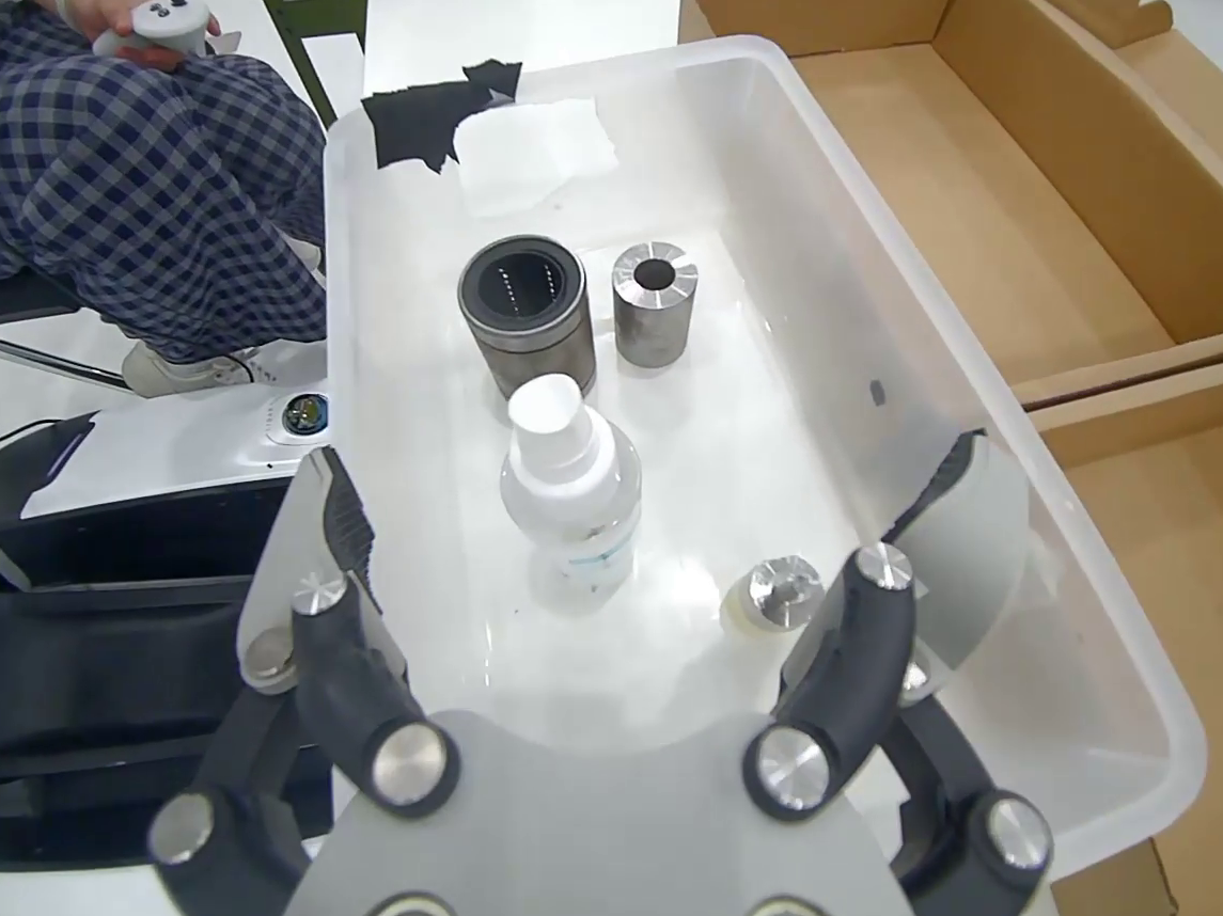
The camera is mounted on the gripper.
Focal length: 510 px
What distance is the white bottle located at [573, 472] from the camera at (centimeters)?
Close to 12.4 cm.
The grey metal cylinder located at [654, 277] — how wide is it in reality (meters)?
Roughly 0.035 m.
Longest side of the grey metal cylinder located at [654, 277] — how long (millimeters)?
Around 60 mm, longest side.
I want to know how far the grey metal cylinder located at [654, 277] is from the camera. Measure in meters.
It's about 0.231 m away.
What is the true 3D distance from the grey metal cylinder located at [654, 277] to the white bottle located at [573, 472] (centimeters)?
My estimate is 13.4 cm.
